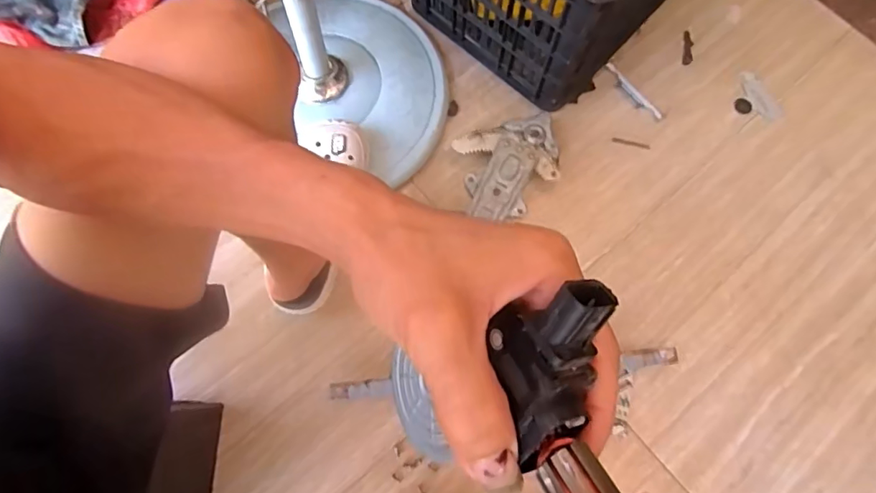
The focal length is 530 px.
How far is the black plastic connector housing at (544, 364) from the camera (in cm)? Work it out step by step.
Edge pixels: (523, 300), (523, 473)
Actual size ≈ 6.4 cm
Size in pixels = 473 − 300 = 173 px
Distance = focal length × actual size / size in pixels = 530 × 6.4 / 173 = 19.6 cm
